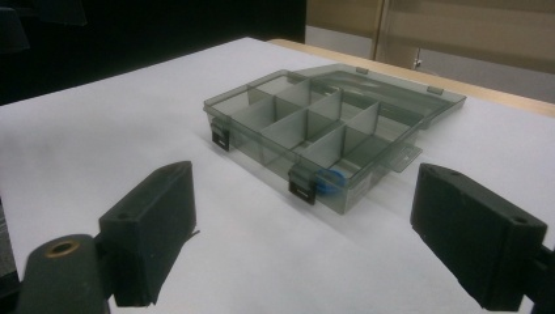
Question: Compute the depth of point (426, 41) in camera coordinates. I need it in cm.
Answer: 129.0cm

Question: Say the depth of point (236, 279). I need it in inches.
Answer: 7.6in

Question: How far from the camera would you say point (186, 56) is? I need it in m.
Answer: 0.595m

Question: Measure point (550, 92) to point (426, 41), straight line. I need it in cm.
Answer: 67.3cm

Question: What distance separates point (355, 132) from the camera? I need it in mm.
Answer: 265mm

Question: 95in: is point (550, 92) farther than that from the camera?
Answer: No

